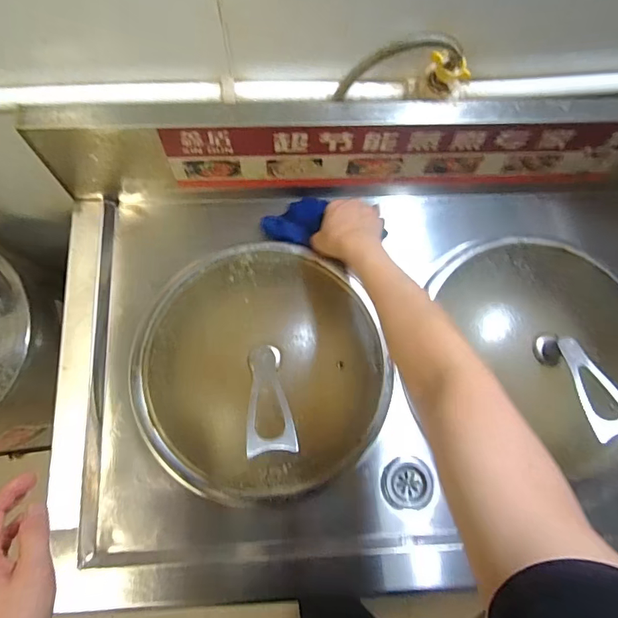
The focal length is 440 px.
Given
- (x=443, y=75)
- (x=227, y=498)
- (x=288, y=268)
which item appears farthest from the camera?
(x=288, y=268)

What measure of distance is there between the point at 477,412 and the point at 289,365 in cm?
27.3

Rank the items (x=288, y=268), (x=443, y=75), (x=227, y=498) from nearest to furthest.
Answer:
(x=443, y=75) < (x=227, y=498) < (x=288, y=268)

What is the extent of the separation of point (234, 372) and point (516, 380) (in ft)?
1.169

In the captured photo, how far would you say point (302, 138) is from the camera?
525mm

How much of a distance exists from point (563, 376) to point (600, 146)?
0.977 feet

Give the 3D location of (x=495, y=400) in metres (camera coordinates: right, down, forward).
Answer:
(0.136, 0.065, 0.327)

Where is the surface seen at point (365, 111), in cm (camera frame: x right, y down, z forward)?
(6.5, -23.1, 51.1)

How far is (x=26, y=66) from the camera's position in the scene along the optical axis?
648 mm

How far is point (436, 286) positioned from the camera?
0.613 m

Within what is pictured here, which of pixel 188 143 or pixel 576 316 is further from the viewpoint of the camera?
pixel 576 316

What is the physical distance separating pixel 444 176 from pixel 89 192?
48.9 cm

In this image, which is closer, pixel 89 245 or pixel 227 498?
pixel 227 498

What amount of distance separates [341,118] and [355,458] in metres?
0.411

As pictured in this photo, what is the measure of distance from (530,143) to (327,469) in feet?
1.562

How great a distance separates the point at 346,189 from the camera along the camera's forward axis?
2.155 feet

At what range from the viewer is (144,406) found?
0.550m

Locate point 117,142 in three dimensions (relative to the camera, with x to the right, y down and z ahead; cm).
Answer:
(-22.5, -19.7, 51.3)

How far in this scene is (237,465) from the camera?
1.777ft

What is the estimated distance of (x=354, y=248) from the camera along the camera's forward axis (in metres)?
0.481

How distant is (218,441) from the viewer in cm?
54.5

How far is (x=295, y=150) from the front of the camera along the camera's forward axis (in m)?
0.544
